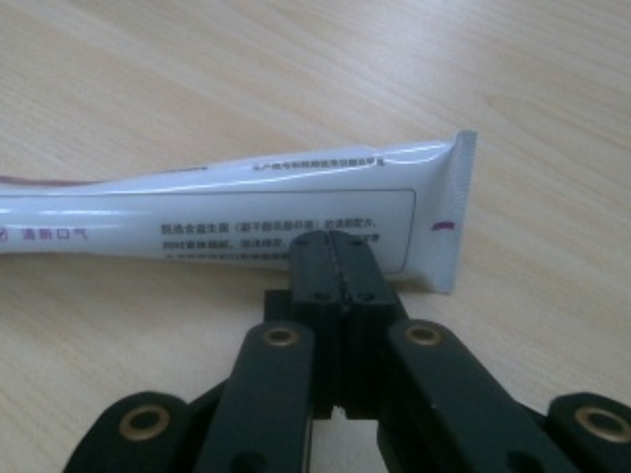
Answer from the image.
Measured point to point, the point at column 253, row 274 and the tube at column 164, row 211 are thirty-one millimetres apart.
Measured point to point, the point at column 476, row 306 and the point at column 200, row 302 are eighty-three millimetres apart.
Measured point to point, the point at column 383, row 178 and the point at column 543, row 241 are seventy-six millimetres apart.
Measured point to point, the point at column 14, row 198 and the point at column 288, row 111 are ninety-six millimetres apart.
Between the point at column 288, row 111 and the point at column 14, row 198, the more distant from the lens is the point at column 288, row 111.
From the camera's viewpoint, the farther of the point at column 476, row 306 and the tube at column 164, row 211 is the point at column 476, row 306.
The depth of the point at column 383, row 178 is one hundred six millimetres.
